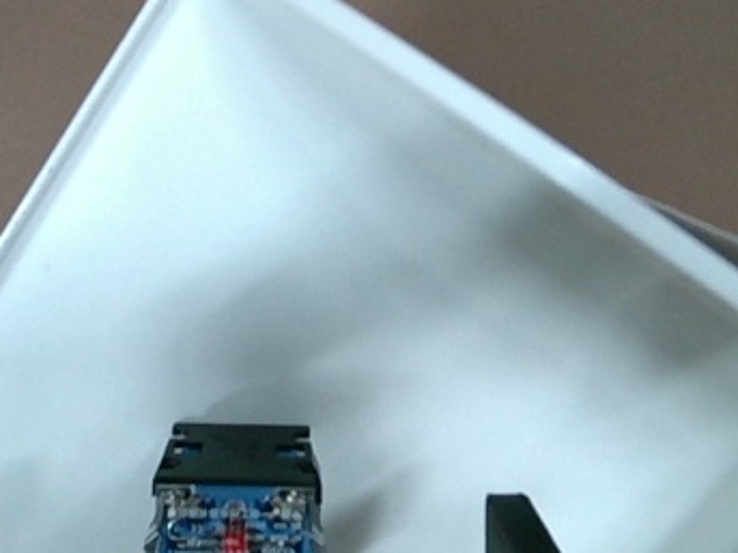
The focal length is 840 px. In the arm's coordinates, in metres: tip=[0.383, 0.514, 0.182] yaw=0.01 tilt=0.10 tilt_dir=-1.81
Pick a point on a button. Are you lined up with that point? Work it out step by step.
Button: pixel (235, 549)
Where the gripper would land: (244, 486)
Error right in the image ≈ -0.002 m
Error up in the image ≈ -0.012 m
Image right, in the arm's axes = (cos(yaw), sin(yaw)) = (cos(0.01), sin(0.01)) = (1.000, 0.010)
Image up, in the arm's axes = (-sin(yaw), cos(yaw)) = (-0.010, 1.000)
Move = error right * image right + error up * image up = -0.002 * (1.000, 0.010) + (-0.012) * (-0.010, 1.000) = (-0.002, -0.012) m
Goal = tip + move = (0.383, 0.514) + (-0.002, -0.012) = (0.381, 0.502) m
Distance to move = sqrt((-0.002)^2 + (-0.012)^2) = 0.012 m
Lined up (within 0.02 m)? 0.012 < 0.02, so yes
